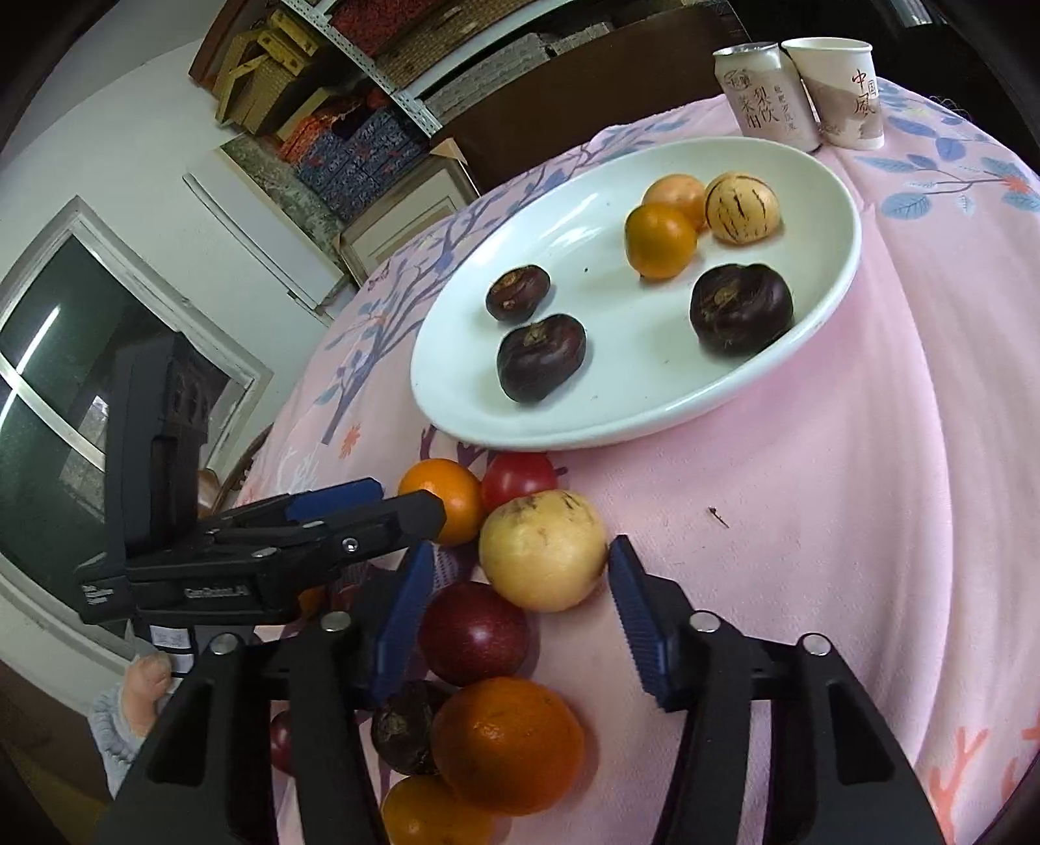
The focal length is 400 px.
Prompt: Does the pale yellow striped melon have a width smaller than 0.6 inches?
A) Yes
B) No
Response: B

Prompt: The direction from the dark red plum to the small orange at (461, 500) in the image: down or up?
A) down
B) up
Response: B

